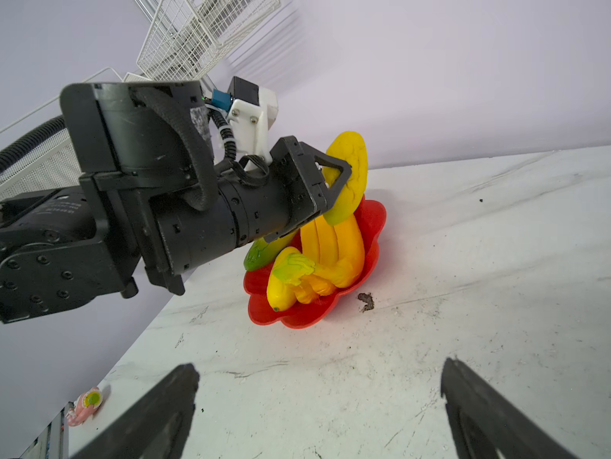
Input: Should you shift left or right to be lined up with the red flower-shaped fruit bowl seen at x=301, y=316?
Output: left
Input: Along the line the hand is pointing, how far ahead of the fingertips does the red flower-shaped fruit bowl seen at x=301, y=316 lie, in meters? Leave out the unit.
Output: 0.197
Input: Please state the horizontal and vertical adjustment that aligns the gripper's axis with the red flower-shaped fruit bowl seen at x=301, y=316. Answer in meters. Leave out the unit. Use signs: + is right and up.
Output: (-0.016, -0.168)
